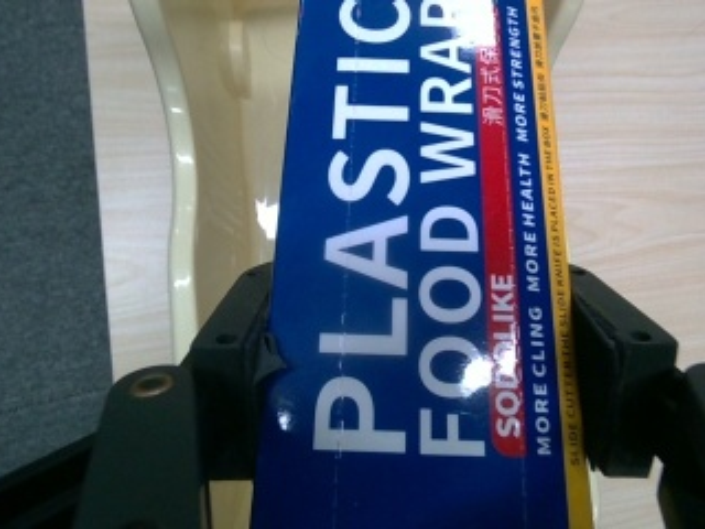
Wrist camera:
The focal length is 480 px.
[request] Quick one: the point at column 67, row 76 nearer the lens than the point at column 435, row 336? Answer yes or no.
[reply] no
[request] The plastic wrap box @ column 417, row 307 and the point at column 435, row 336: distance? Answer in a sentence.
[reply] I'd say 0.6 centimeters.
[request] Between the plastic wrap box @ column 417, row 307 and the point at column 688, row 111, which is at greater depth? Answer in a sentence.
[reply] It would be the point at column 688, row 111.
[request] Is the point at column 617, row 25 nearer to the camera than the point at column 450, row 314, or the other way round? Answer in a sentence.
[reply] The point at column 450, row 314 is nearer.
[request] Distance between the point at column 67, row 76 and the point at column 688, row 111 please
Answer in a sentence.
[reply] They're about 112.0 centimeters apart.
